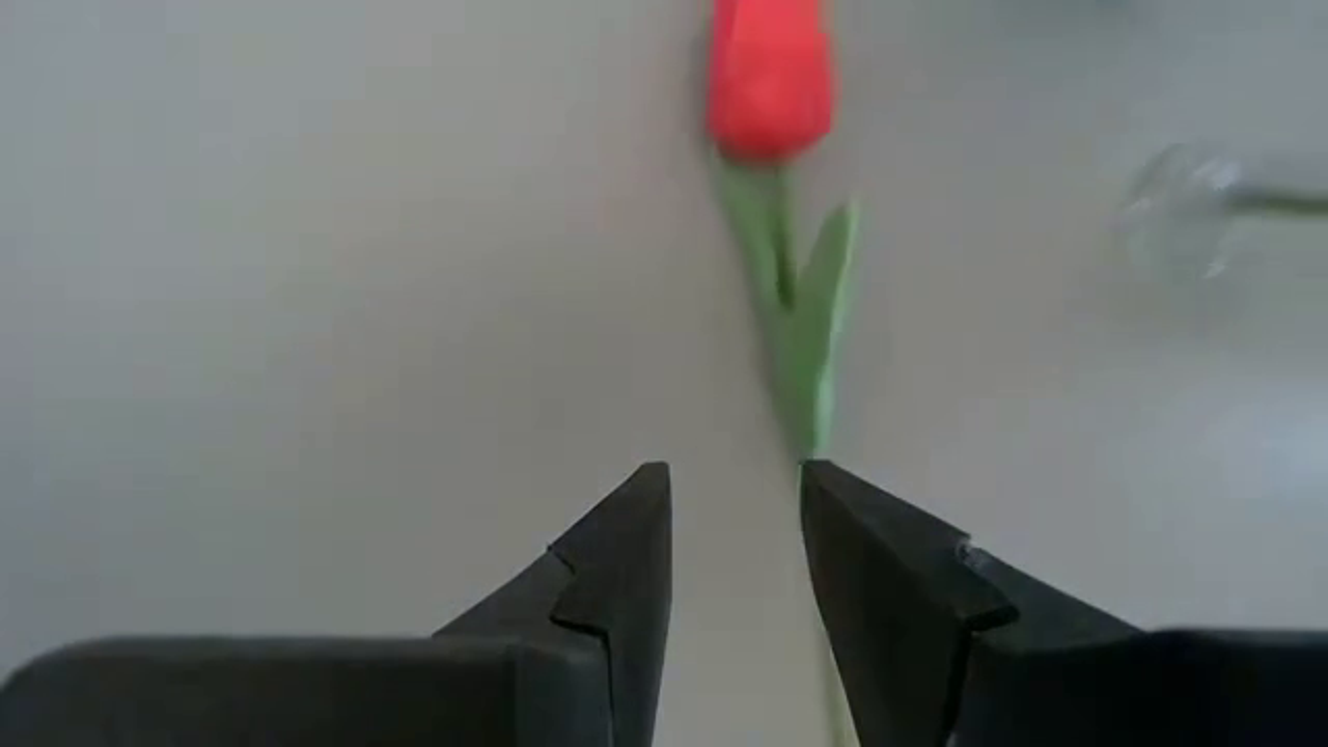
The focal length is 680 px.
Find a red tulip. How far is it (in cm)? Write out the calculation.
Location: (772, 65)
Edges: (710, 80), (833, 80)
Apparent span = 833 - 710 = 123 px
Physical span ≈ 3.3 cm
Depth = focal length * physical span / apparent span = 680 * 3.3 / 123 = 18.2 cm
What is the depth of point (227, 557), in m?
0.183
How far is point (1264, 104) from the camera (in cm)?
25.4
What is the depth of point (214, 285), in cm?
16.9
